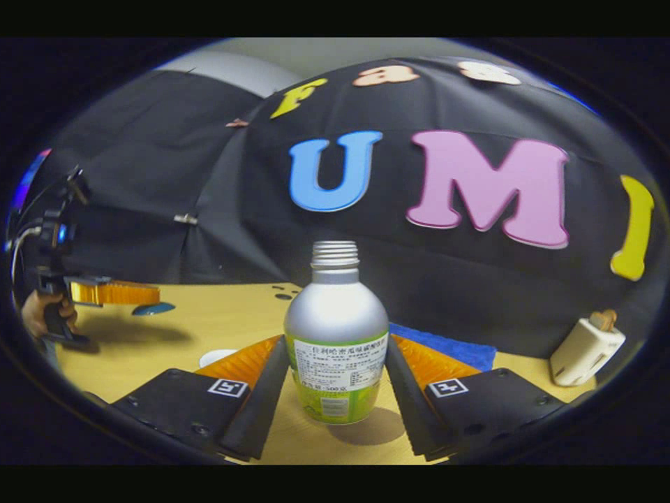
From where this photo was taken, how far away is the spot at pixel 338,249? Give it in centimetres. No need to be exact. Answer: About 12 cm.
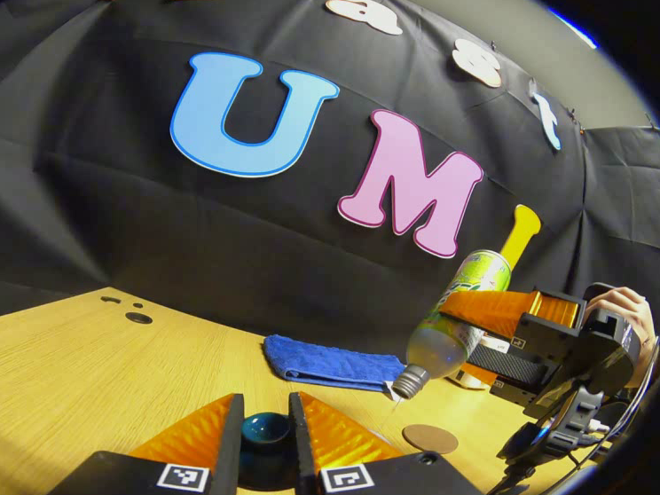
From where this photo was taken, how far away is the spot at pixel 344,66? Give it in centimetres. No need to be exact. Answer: About 61 cm.
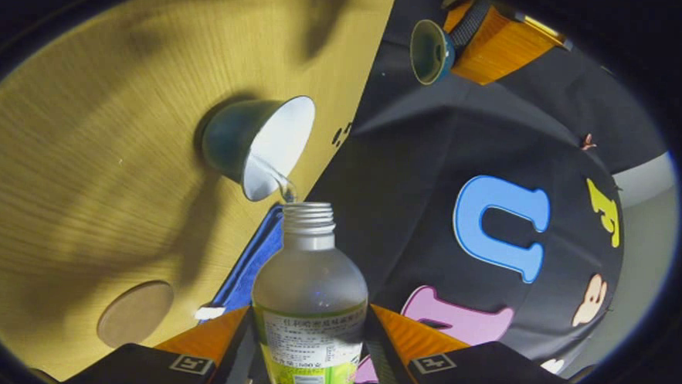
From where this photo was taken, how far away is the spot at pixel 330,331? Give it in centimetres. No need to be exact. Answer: About 9 cm.
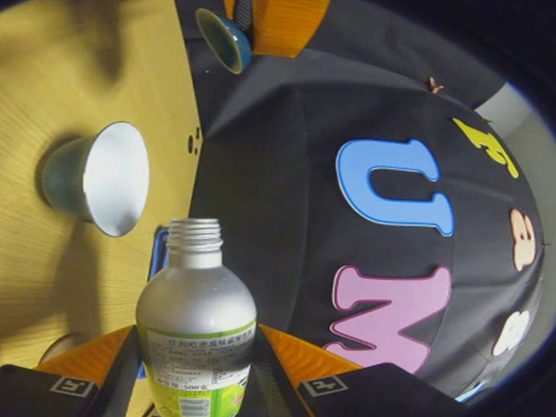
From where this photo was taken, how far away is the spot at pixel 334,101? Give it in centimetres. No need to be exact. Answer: About 61 cm.
